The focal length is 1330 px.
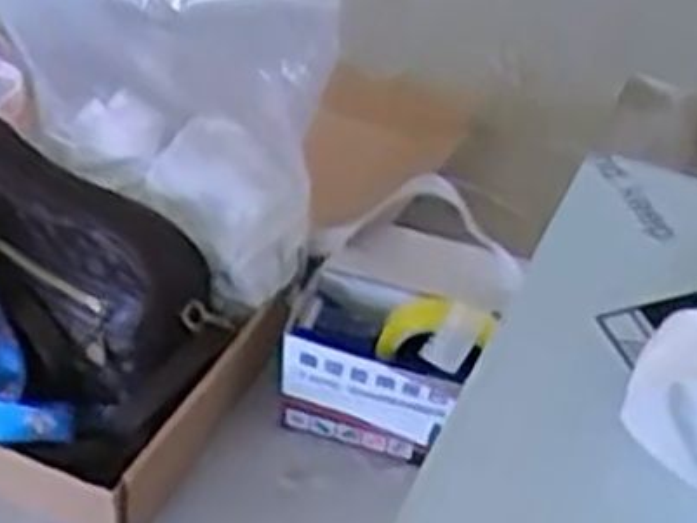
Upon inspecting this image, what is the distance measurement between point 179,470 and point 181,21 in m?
0.313

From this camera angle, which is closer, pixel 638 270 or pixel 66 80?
pixel 638 270

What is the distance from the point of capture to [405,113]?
4.203 ft

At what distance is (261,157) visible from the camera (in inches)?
38.00

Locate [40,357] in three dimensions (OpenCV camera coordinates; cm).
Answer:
(-21.9, 6.8, 95.7)

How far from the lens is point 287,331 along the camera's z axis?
3.163ft

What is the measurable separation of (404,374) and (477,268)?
0.124 m

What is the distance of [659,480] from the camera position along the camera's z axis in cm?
42.1

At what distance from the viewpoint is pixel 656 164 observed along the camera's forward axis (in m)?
0.540

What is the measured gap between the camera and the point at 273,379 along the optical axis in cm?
99.2

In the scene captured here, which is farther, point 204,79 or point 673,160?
point 204,79

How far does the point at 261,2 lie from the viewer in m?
0.855

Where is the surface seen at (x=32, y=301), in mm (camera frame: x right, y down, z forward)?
(-226, 28, 959)

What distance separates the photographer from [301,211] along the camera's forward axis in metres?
0.990

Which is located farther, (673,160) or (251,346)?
(251,346)

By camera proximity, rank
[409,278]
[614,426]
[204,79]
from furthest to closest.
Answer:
[409,278] > [204,79] > [614,426]

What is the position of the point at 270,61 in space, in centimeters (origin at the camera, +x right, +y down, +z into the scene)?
(-5.2, -13.4, 89.0)

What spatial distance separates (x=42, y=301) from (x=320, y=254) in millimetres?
224

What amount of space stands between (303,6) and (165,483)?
346 millimetres

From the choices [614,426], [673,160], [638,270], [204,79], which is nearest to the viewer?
[614,426]

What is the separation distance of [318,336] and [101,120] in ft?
0.778

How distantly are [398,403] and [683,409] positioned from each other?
0.550 meters

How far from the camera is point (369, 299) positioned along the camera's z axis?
3.247 feet
